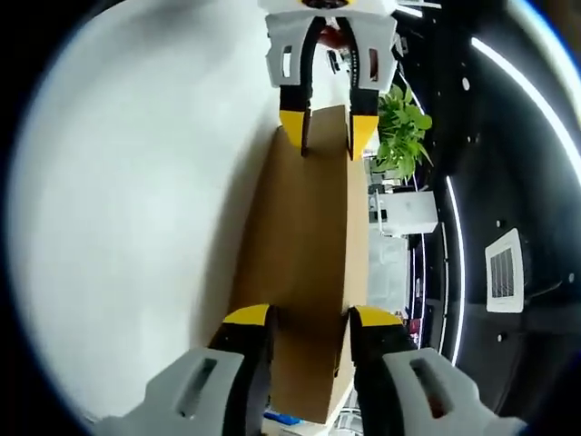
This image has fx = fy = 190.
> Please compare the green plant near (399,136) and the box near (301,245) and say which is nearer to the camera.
box
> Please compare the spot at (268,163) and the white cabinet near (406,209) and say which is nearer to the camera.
spot at (268,163)
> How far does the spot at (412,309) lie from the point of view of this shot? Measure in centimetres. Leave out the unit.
472.4
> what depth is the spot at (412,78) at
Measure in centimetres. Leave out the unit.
368.8
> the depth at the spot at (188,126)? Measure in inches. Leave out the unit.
4.6
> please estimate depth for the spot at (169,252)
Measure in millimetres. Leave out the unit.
104
